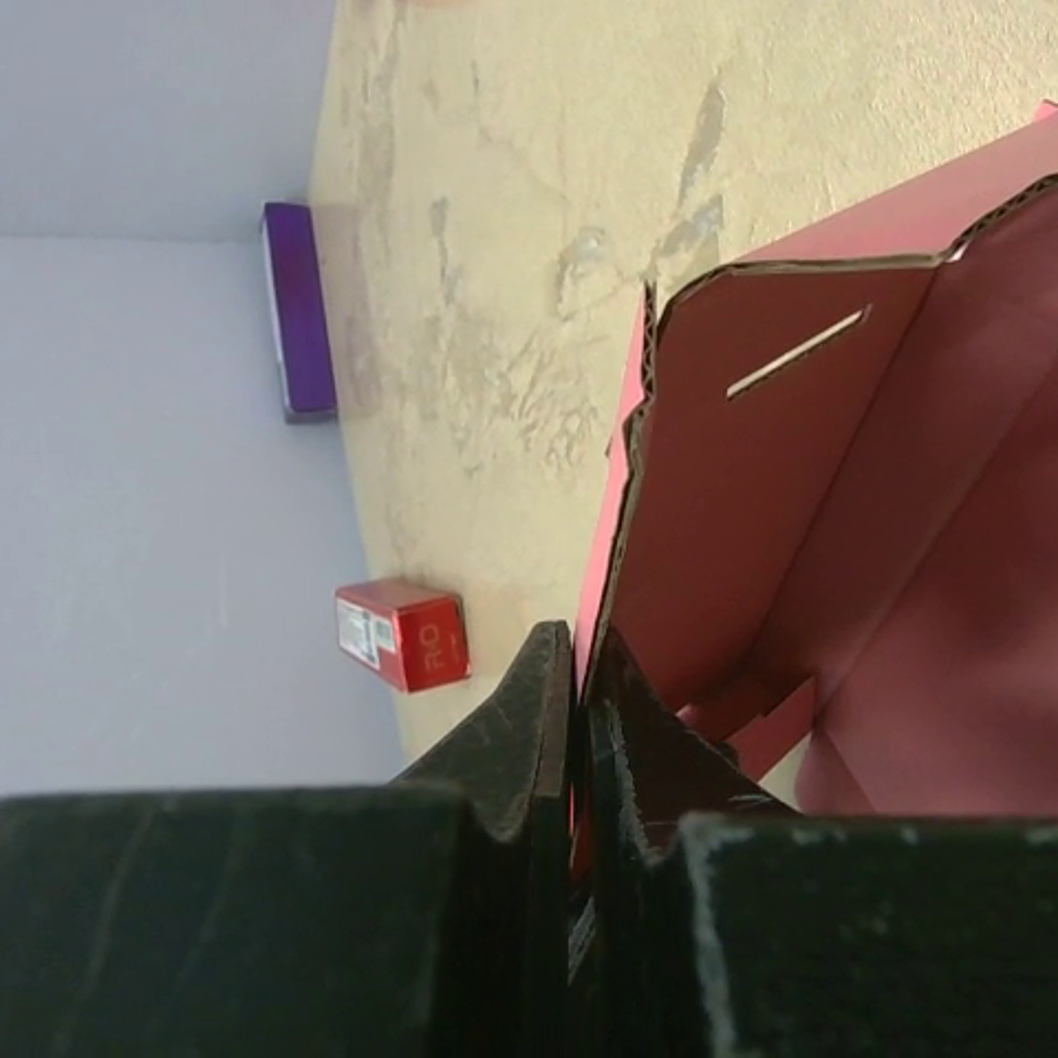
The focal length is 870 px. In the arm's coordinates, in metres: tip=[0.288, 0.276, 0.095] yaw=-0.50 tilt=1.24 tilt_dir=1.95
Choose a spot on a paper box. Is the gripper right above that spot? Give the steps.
Paper box: pixel (918, 538)
Spot straight below the gripper: (687, 630)
Offset right in the picture ≈ 0.000 m
Offset up in the picture ≈ 0.012 m
Picture right, in the arm's axes = (cos(yaw), sin(yaw)) = (cos(-0.50), sin(-0.50)) = (0.878, -0.479)
Picture up, in the arm's axes = (-sin(yaw), cos(yaw)) = (0.479, 0.878)
Move = offset right · picture right + offset up · picture up = 0.000 · (0.878, -0.479) + 0.012 · (0.479, 0.878) = (0.006, 0.011) m
Target = tip + move = (0.288, 0.276) + (0.006, 0.011) = (0.294, 0.287) m
Distance to move = √(0.006² + 0.011²) = 0.013 m
Lined up (within 0.02 m)? 0.013 < 0.02, so yes
